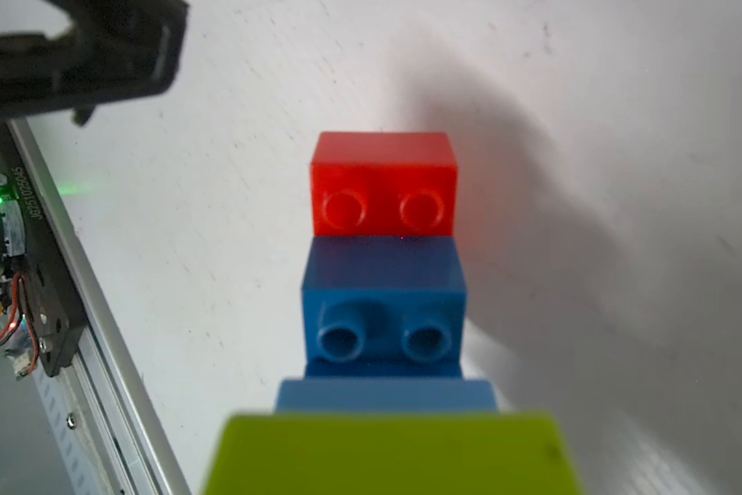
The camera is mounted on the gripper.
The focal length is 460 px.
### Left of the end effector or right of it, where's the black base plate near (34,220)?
left

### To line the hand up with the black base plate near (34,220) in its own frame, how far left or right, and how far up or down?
left: 221 millimetres / down: 57 millimetres

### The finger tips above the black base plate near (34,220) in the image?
no

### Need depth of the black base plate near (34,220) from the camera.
296 millimetres

